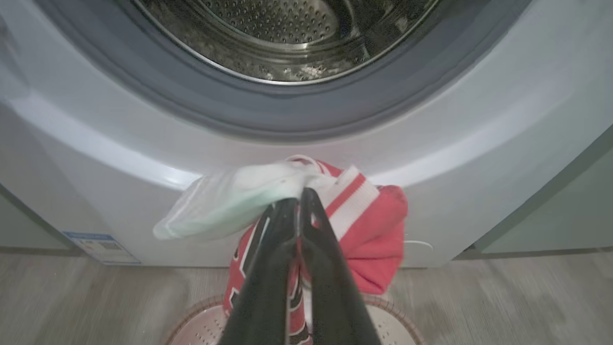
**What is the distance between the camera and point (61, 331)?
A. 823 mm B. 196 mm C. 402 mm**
C.

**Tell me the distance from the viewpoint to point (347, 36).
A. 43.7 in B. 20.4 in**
B.

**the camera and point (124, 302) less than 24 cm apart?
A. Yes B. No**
B.

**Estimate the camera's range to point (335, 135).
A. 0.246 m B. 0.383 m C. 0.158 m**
A.

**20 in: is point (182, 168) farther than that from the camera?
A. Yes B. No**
B.

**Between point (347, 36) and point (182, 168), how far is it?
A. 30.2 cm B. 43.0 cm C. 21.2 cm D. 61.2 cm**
B.

